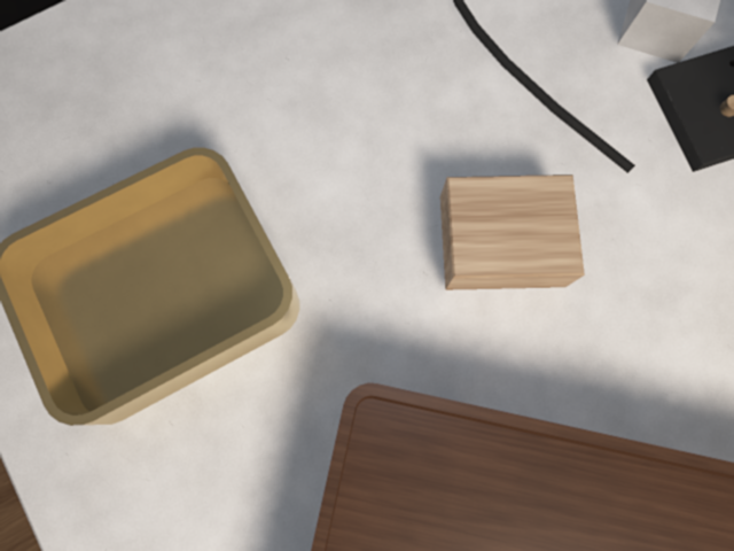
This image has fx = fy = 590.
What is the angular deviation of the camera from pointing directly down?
14 degrees.
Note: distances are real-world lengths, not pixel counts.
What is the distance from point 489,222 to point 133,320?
0.203 m.
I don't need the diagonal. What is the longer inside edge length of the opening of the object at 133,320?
0.125 m.
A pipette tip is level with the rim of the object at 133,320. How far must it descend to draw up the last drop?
0.030 m.
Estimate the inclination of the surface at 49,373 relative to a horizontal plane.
90 degrees.
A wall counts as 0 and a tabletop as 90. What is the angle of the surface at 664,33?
0 degrees.
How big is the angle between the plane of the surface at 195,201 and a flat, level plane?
0 degrees.
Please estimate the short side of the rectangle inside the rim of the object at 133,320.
0.099 m.
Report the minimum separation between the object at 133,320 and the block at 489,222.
0.084 m.
